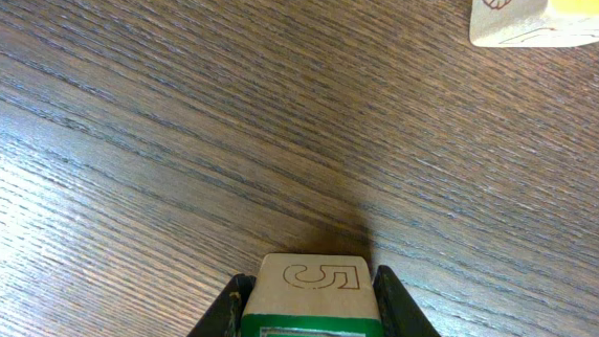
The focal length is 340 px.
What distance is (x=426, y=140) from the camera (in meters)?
0.098

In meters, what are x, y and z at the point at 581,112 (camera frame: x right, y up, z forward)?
(0.082, 0.016, 0.096)

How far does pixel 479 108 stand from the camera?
0.096m

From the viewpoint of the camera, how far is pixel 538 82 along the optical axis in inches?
3.75

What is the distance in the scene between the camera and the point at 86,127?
0.098 metres

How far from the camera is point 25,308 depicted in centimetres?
10.7

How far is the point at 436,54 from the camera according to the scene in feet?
0.310

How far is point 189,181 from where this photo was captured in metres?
0.100

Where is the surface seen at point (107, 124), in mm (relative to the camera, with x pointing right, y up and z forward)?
(-55, 13, 98)

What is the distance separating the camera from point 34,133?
99mm

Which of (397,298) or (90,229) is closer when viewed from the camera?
(397,298)

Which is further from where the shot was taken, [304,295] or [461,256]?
[461,256]

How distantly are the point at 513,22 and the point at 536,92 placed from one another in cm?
3.2

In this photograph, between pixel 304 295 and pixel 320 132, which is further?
pixel 320 132

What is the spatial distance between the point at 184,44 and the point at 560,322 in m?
0.143

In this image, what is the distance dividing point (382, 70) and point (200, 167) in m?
0.059

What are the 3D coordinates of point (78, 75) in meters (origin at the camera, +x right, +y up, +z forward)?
(-0.062, 0.026, 0.096)

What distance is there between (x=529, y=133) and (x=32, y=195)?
0.148 metres

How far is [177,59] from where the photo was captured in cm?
9.5

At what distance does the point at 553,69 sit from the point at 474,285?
0.221 ft

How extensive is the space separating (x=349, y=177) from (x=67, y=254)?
8.9 centimetres
